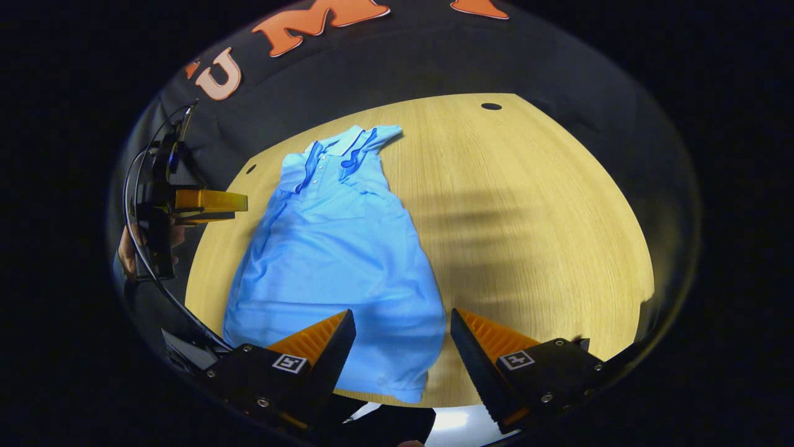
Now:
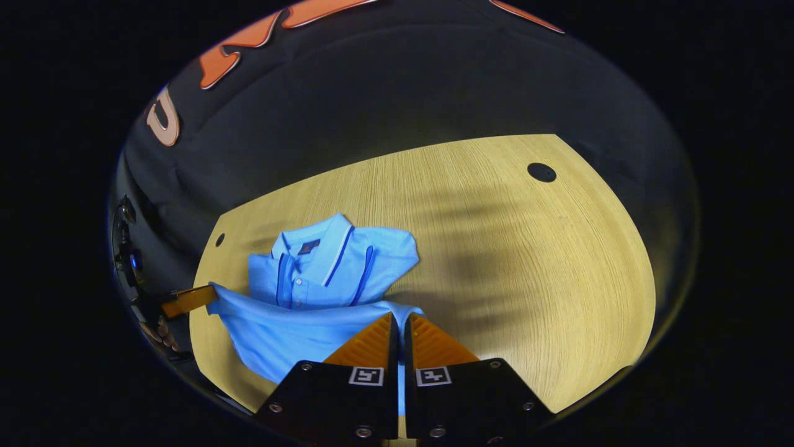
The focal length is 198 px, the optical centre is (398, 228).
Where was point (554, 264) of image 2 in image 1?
[487, 136]
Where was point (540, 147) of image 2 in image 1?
[498, 99]
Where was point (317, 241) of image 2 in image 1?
[338, 141]
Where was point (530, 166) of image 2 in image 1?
[483, 104]
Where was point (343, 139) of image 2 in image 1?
[361, 92]
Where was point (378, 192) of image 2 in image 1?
[381, 118]
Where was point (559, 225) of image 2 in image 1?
[494, 124]
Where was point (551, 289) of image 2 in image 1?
[485, 145]
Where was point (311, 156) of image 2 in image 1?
[338, 103]
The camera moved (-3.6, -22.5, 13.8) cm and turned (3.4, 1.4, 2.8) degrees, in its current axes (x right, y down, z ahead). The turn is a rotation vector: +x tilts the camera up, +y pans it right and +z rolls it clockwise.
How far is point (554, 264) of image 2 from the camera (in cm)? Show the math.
Same point in image 1: (487, 136)
Lens distortion: too large to triangulate
Depth by eye ~ 17.4 cm
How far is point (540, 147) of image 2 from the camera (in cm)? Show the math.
Same point in image 1: (498, 99)
Lens distortion: too large to triangulate
Depth by eye ~ 28.8 cm
